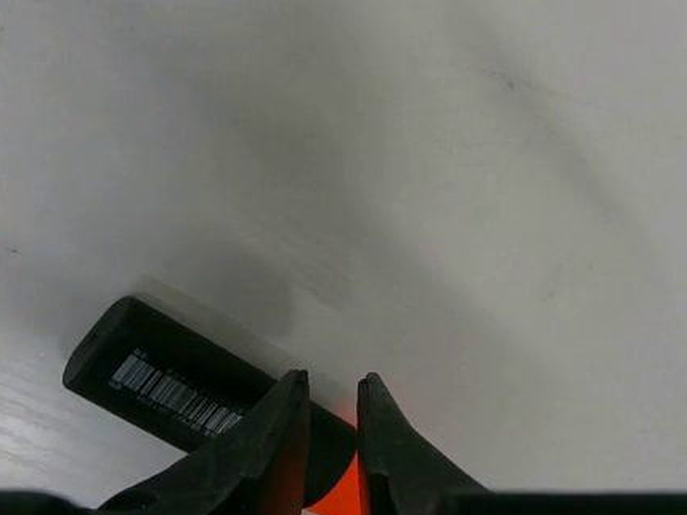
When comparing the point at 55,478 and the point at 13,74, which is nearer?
the point at 13,74

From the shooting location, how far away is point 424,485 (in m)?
0.079

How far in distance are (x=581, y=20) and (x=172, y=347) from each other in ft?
0.428

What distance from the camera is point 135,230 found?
133 millimetres

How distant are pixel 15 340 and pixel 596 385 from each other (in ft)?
0.636

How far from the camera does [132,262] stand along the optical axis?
0.135 meters

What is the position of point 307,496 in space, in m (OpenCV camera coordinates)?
(-0.010, 0.063, 0.162)

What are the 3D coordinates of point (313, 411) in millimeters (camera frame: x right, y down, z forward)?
(-8, 40, 161)

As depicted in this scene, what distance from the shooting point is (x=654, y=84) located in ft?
0.608

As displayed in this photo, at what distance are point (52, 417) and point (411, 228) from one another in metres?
0.097

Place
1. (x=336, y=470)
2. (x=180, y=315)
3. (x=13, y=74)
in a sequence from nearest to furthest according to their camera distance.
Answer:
(x=13, y=74) < (x=180, y=315) < (x=336, y=470)

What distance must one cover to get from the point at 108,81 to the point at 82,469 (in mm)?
89

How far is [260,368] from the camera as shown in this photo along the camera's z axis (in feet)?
0.525

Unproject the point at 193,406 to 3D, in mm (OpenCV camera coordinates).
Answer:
(-34, 34, 140)

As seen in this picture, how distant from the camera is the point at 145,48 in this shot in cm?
12.2

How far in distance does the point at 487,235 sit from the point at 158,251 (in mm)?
90

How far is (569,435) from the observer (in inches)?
9.27

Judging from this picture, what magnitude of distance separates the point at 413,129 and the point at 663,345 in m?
0.154

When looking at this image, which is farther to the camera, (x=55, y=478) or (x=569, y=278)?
(x=569, y=278)

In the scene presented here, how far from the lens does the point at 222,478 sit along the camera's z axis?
8.2 centimetres

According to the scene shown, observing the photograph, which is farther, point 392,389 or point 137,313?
point 392,389

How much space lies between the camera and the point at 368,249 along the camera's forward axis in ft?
0.530

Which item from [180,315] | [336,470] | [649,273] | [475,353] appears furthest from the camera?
[649,273]
